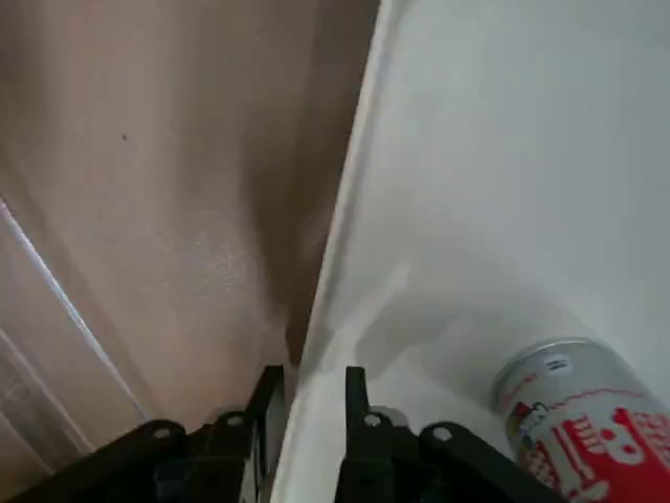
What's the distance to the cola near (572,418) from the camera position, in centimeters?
11.7
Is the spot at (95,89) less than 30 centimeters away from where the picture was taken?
yes
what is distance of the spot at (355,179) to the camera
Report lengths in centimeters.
13.7
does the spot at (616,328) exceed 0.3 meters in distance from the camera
no
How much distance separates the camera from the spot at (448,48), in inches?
4.6
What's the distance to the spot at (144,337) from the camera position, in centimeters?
17.5
